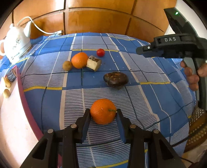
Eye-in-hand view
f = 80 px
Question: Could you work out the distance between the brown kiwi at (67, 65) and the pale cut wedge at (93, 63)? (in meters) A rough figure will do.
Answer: The distance is about 0.06 m.

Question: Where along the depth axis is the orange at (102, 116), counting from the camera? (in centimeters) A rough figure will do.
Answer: Depth: 10 cm.

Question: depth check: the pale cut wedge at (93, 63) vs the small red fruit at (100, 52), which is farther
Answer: Probably the small red fruit.

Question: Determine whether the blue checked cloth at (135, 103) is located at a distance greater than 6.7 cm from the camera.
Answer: yes

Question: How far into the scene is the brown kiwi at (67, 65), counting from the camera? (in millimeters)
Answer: Close to 165 mm.

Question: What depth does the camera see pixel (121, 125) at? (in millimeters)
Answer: It's roughly 81 mm from the lens.

